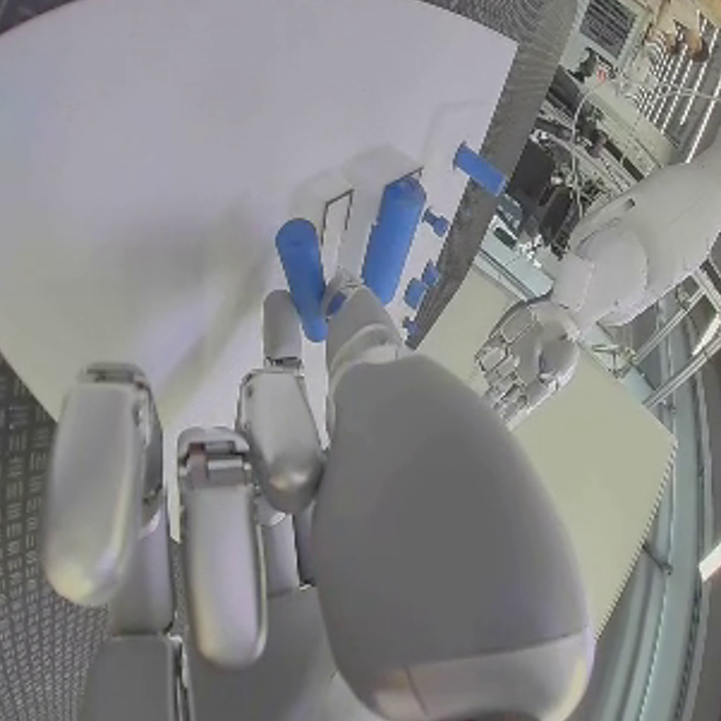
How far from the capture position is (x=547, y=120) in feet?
2.122

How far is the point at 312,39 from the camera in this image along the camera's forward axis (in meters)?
0.089

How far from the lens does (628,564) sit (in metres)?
0.857

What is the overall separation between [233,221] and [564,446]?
1.129 meters

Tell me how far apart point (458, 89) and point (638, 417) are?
129.7cm

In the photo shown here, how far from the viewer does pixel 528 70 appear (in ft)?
1.042

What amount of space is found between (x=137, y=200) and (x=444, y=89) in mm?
188

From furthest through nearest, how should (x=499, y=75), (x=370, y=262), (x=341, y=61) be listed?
(x=499, y=75)
(x=370, y=262)
(x=341, y=61)

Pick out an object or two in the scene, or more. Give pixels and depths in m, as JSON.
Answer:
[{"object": "block", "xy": [391, 238], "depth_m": 0.161}]

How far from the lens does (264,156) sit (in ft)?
0.332

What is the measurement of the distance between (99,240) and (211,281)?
4.6cm

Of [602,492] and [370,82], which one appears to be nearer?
[370,82]

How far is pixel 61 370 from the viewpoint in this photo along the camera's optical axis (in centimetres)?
6.9

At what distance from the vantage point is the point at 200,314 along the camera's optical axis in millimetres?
113

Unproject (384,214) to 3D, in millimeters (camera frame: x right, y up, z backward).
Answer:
(12, 58, -153)

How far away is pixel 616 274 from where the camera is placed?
11.27 inches

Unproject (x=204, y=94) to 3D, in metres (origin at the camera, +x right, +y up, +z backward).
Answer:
(-0.042, 0.059, -0.072)

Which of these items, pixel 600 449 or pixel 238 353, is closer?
pixel 238 353
